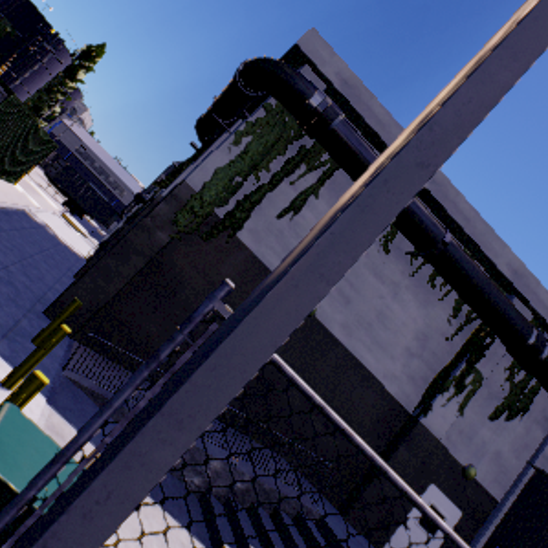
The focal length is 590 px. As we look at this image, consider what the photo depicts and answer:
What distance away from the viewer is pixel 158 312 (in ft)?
55.0

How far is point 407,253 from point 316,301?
54.3 feet

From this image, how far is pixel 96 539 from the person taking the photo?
7.03 ft

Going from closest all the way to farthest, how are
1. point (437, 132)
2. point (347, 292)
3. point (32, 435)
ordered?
point (437, 132) < point (32, 435) < point (347, 292)

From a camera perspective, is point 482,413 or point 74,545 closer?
point 74,545

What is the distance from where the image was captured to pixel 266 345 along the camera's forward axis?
2.23 meters

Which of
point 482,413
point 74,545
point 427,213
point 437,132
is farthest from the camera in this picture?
point 482,413

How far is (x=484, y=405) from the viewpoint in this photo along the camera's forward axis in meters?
19.3

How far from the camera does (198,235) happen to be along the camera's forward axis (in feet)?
53.2

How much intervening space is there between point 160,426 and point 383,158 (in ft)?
4.32

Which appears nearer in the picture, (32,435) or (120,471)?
(120,471)

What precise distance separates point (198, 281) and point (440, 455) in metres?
9.17

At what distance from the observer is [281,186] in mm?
17283

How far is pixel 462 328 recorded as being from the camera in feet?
62.9

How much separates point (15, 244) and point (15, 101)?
6.12 metres

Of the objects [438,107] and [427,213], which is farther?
[427,213]

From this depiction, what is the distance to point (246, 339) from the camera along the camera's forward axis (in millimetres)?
2206

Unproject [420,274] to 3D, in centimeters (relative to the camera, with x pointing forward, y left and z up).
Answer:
(1869, -468, 14)

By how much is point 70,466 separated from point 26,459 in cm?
72

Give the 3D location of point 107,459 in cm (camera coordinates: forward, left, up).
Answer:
(217, 56, -60)

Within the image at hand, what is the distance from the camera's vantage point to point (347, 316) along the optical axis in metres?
18.2

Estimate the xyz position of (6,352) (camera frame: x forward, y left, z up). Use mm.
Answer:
(10904, 4658, -1252)

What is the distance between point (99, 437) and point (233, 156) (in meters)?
8.08
